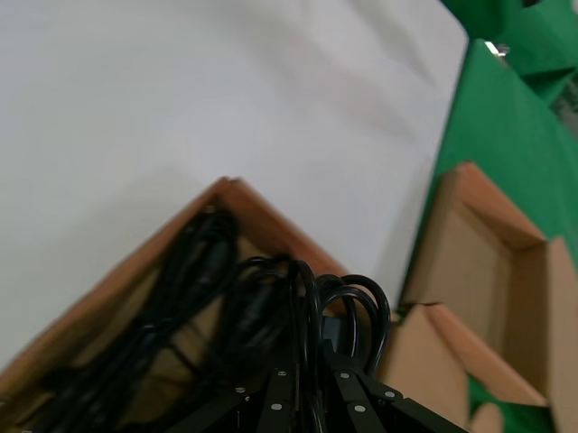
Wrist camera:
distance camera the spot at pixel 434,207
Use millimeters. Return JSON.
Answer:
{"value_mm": 459}
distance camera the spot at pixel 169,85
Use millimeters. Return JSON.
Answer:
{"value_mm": 327}
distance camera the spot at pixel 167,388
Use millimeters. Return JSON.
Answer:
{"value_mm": 235}
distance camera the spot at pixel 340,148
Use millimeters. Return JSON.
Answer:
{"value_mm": 422}
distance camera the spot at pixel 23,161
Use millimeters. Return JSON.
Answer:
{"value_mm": 239}
